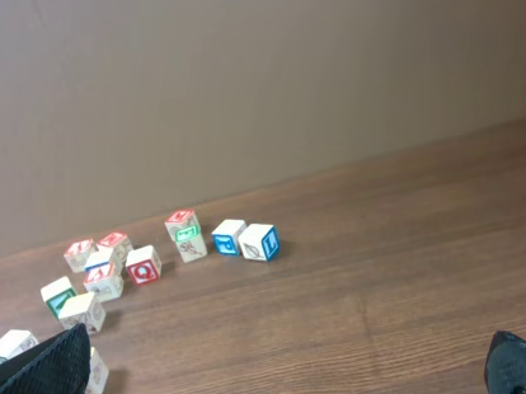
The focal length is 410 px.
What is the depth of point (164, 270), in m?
0.493
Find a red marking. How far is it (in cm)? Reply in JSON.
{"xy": [109, 240], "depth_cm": 52.5}
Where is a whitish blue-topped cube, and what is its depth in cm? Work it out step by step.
Location: (231, 228)
Endpoints: (229, 220), (229, 254)
Apparent size = 254 - 220 = 34 px
Real size: about 4.1 cm
Depth = focal length * real size / apparent size = 410 * 4.1 / 34 = 49.4 cm
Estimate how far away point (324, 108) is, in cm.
59.0
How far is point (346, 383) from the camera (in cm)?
29.5
